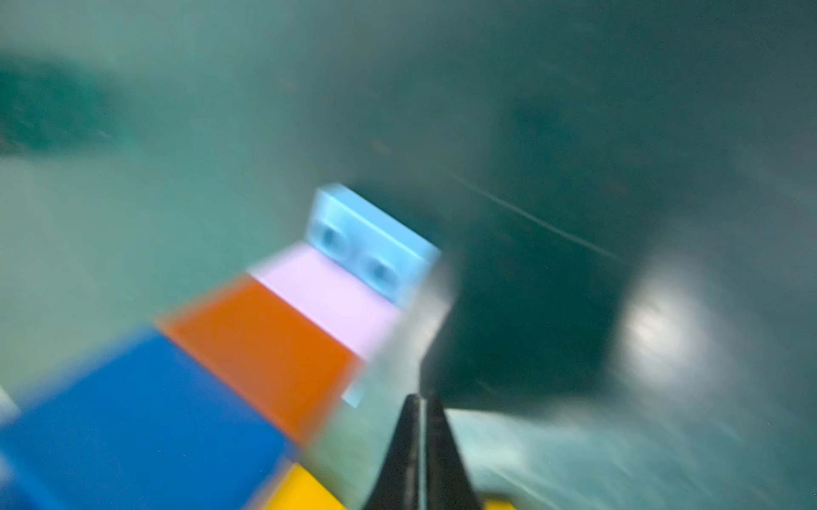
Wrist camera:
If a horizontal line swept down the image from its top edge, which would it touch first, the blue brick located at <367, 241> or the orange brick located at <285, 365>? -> the blue brick
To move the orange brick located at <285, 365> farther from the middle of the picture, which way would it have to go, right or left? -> left
